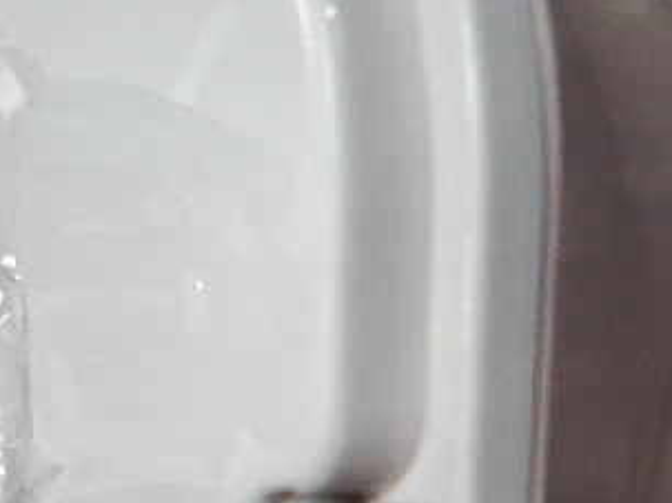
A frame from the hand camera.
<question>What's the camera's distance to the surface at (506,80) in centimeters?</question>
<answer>about 9.4 cm</answer>
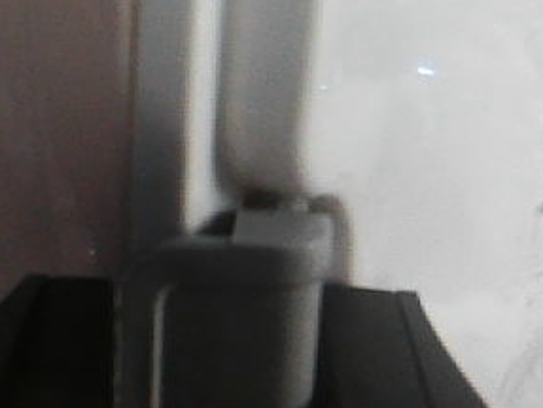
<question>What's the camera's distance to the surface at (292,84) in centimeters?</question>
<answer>about 11.0 cm</answer>
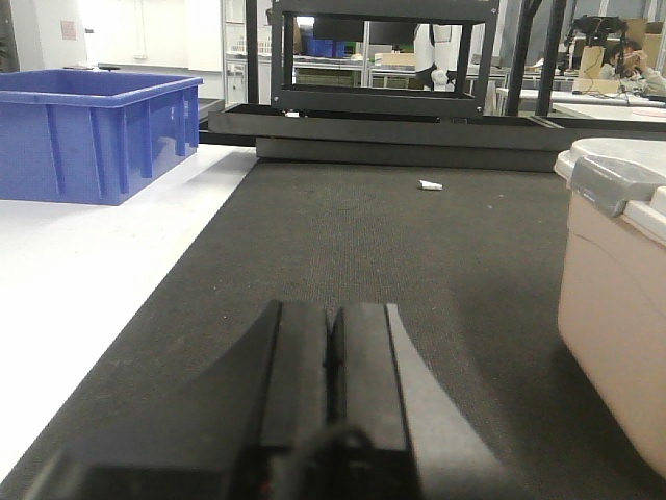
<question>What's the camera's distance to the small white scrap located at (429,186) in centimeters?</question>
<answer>about 84.0 cm</answer>
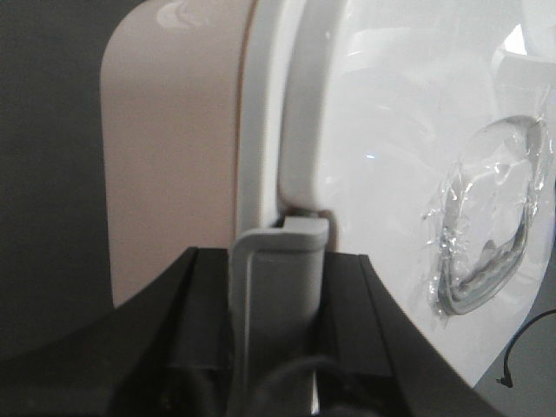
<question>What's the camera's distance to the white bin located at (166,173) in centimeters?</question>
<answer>about 11.8 cm</answer>
